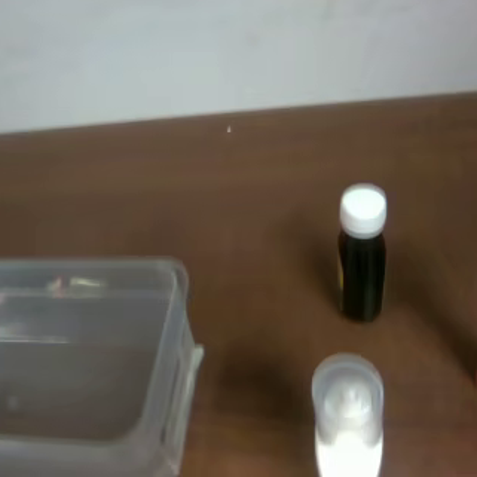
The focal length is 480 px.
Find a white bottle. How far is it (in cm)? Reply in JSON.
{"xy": [345, 385], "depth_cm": 20.3}
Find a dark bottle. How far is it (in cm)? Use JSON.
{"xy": [361, 247], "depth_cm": 33.3}
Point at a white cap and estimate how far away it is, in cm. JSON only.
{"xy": [364, 199], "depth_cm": 32.5}
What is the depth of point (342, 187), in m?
0.505
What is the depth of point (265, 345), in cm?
38.5
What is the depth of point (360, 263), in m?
0.342
